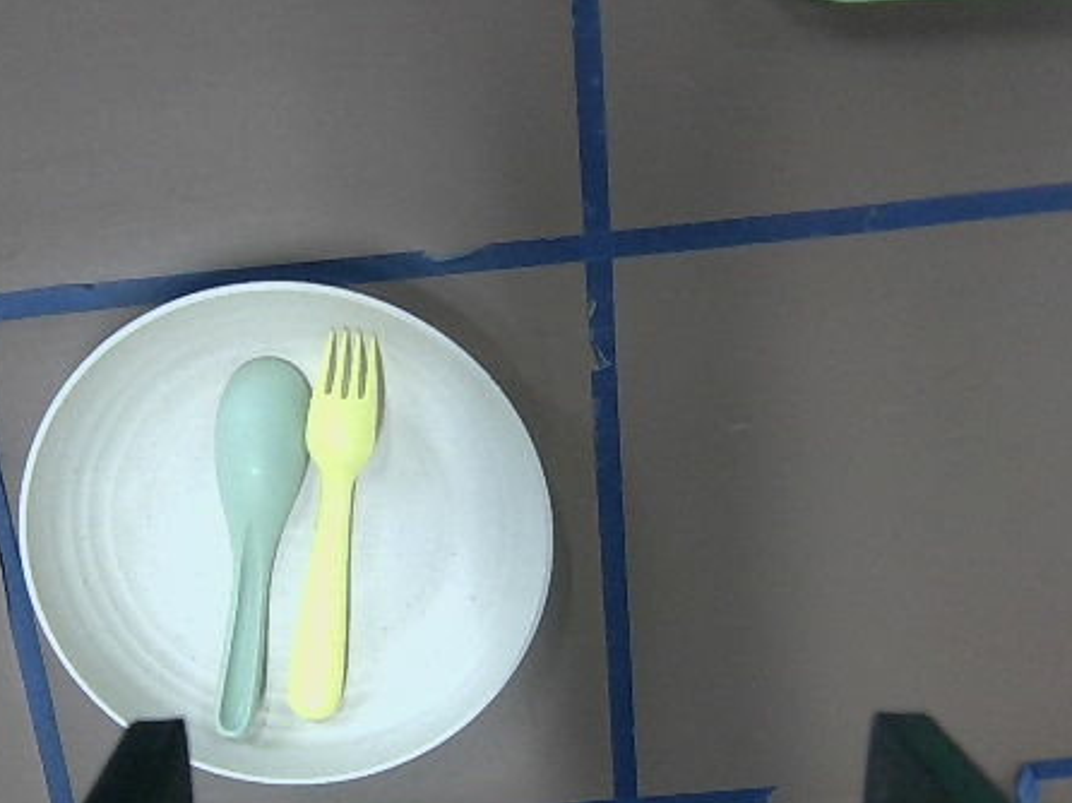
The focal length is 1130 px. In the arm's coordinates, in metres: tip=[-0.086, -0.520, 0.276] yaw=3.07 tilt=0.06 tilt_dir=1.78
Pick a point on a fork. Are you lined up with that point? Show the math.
Fork: pixel (342, 409)
Going straight down, the gripper lands at: (479, 391)
Gap right in the picture ≈ -0.051 m
Gap up in the picture ≈ -0.007 m
Picture right, in the arm's axes = (cos(yaw), sin(yaw)) = (cos(3.07), sin(3.07)) = (-0.997, 0.072)
Picture up, in the arm's axes = (-sin(yaw), cos(yaw)) = (-0.072, -0.997)
Move = gap right · picture right + gap up · picture up = -0.051 · (-0.997, 0.072) + (-0.007) · (-0.072, -0.997) = (0.051, 0.003) m
New position = tip + move = (-0.086, -0.520) + (0.051, 0.003) = (-0.035, -0.517) m
Distance to move = √(0.051² + 0.003²) = 0.051 m
Lined up (within 0.02 m)? 0.051 ≥ 0.02, so no
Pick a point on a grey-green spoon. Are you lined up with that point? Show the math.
Grey-green spoon: pixel (263, 414)
Going straight down, the gripper lands at: (479, 391)
Gap right in the picture ≈ -0.081 m
Gap up in the picture ≈ -0.009 m
Picture right, in the arm's axes = (cos(yaw), sin(yaw)) = (cos(3.07), sin(3.07)) = (-0.997, 0.072)
Picture up, in the arm's axes = (-sin(yaw), cos(yaw)) = (-0.072, -0.997)
Move = gap right · picture right + gap up · picture up = -0.081 · (-0.997, 0.072) + (-0.009) · (-0.072, -0.997) = (0.081, 0.003) m
New position = tip + move = (-0.086, -0.520) + (0.081, 0.003) = (-0.005, -0.517) m
Distance to move = √(0.081² + 0.003²) = 0.081 m
Lined up (within 0.02 m)? 0.081 ≥ 0.02, so no
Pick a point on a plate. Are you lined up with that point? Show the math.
Plate: pixel (123, 537)
Going straight down, the gripper lands at: (479, 391)
Gap right in the picture ≈ -0.143 m
Gap up in the picture ≈ -0.061 m
Picture right, in the arm's axes = (cos(yaw), sin(yaw)) = (cos(3.07), sin(3.07)) = (-0.997, 0.072)
Picture up, in the arm's axes = (-sin(yaw), cos(yaw)) = (-0.072, -0.997)
Move = gap right · picture right + gap up · picture up = -0.143 · (-0.997, 0.072) + (-0.061) · (-0.072, -0.997) = (0.147, 0.051) m
New position = tip + move = (-0.086, -0.520) + (0.147, 0.051) = (0.061, -0.469) m
Distance to move = √(0.147² + 0.051²) = 0.156 m
Lined up (within 0.02 m)? 0.156 ≥ 0.02, so no
